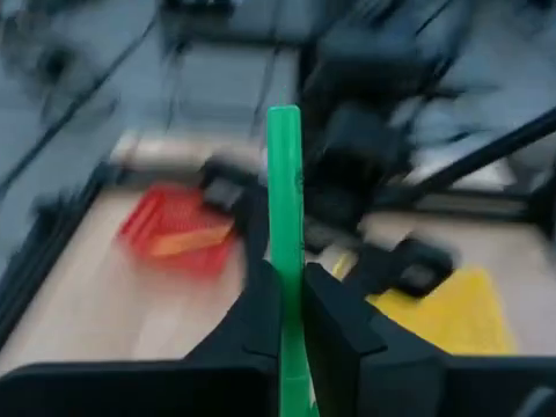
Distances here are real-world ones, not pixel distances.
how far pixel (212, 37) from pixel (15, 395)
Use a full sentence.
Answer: The Euclidean distance from pixel (212, 37) to pixel (15, 395) measures 0.917 m.
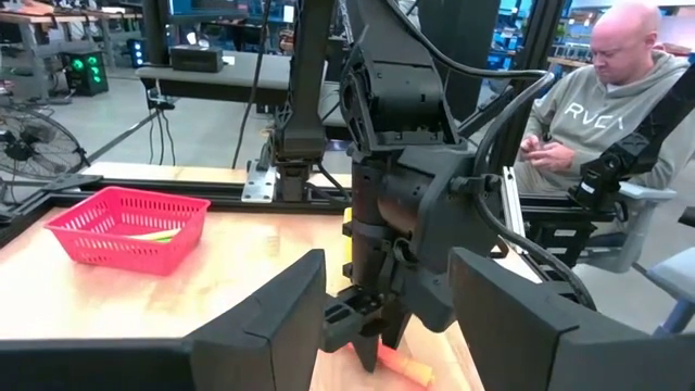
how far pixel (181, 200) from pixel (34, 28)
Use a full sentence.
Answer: The Euclidean distance from pixel (181, 200) to pixel (34, 28) measures 4.199 m.
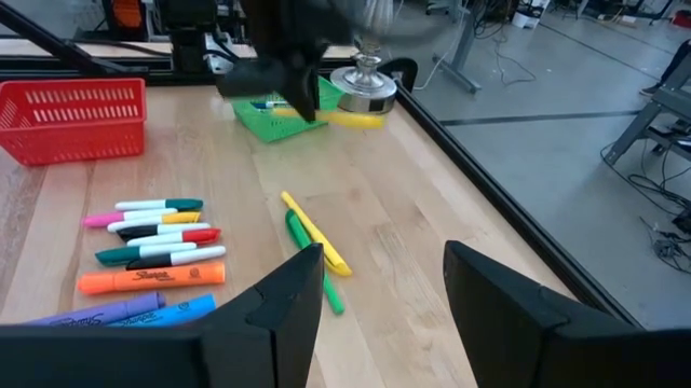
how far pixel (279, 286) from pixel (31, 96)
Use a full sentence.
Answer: The Euclidean distance from pixel (279, 286) to pixel (31, 96) measures 0.546 m.
